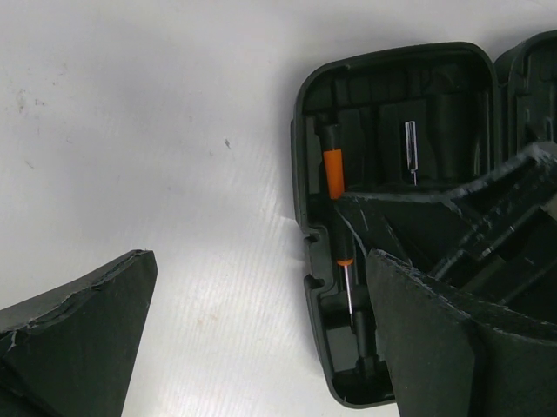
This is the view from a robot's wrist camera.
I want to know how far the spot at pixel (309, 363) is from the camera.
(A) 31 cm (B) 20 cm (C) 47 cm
(A)
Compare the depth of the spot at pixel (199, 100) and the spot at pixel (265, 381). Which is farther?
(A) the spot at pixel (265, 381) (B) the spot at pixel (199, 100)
(A)
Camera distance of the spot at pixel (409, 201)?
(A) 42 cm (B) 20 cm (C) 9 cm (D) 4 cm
(B)
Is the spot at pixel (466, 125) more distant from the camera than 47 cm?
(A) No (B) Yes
(A)
